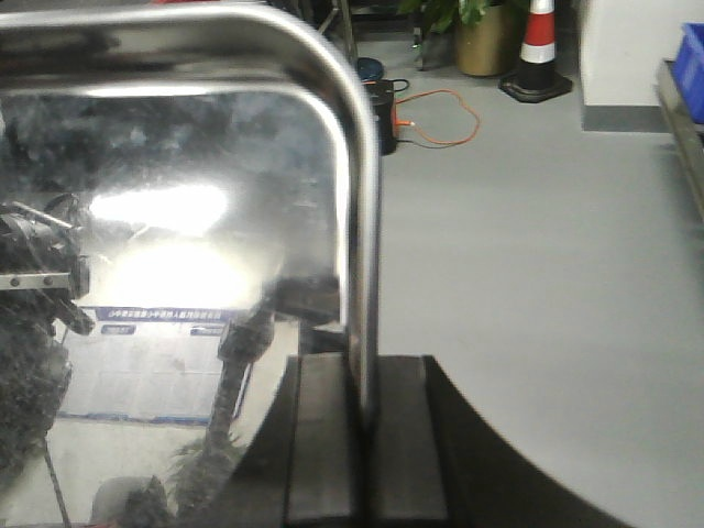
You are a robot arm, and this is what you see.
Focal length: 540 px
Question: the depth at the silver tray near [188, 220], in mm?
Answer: 170mm

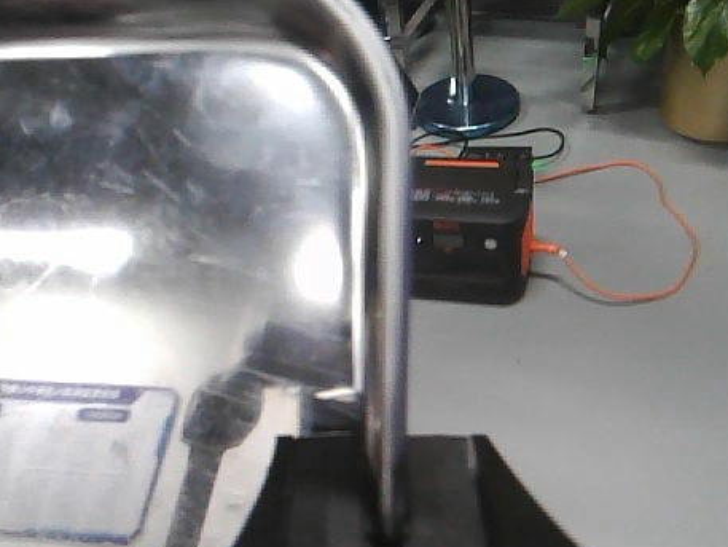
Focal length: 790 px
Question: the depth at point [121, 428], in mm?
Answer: 164mm

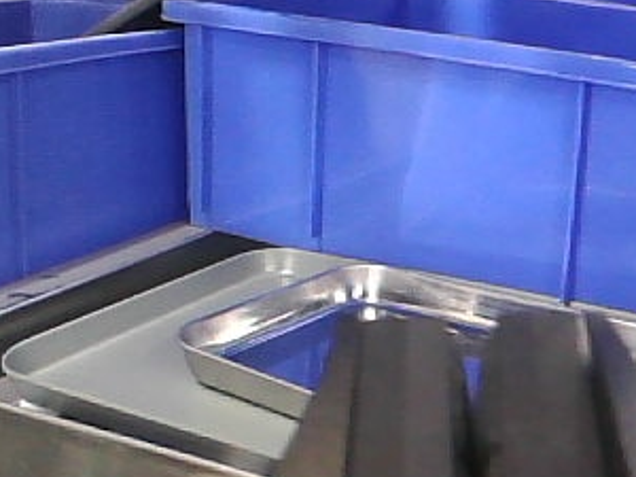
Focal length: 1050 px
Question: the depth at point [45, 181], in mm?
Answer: 737mm

